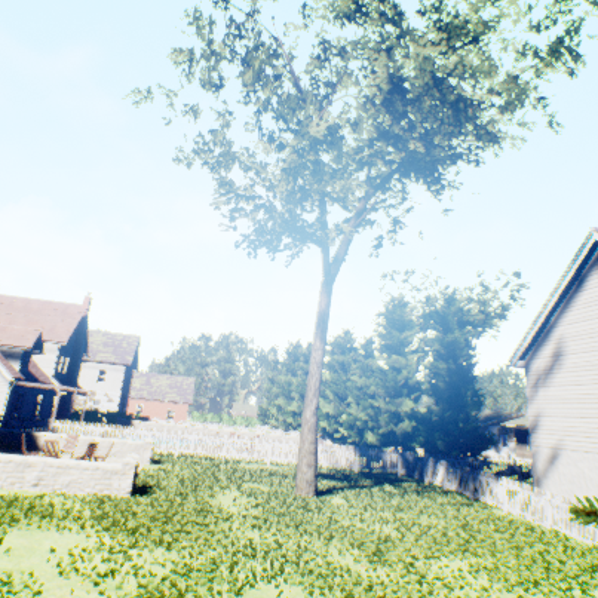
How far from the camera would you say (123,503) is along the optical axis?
13227 millimetres

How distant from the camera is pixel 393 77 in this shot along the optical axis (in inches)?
639

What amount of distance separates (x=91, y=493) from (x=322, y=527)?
22.4ft

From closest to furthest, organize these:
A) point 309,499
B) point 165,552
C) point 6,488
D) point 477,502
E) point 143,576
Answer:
point 143,576 < point 165,552 < point 6,488 < point 309,499 < point 477,502

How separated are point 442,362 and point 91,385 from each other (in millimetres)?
42747

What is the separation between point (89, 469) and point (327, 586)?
329 inches

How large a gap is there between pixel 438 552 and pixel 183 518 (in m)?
6.34

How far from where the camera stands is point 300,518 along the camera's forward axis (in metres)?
14.2

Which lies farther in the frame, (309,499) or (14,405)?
(14,405)

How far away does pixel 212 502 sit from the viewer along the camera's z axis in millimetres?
15449

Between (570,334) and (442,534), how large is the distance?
9982 millimetres

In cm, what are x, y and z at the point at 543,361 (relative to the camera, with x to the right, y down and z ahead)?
(1010, 242, 2107)

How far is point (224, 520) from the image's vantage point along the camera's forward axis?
13.0m

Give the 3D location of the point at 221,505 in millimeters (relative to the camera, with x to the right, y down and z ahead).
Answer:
(-2449, 6189, 15139)

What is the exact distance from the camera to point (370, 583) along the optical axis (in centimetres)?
993

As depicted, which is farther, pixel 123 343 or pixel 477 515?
pixel 123 343

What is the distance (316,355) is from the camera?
19.7m

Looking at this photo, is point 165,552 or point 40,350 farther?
point 40,350

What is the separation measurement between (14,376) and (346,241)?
2363cm

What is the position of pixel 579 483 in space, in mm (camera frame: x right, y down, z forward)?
(10048, 6489, 18891)

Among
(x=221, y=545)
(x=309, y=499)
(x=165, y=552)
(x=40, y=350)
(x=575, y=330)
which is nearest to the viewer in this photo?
(x=165, y=552)

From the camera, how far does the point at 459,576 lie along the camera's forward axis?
10941 mm

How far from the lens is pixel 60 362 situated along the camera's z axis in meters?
41.3
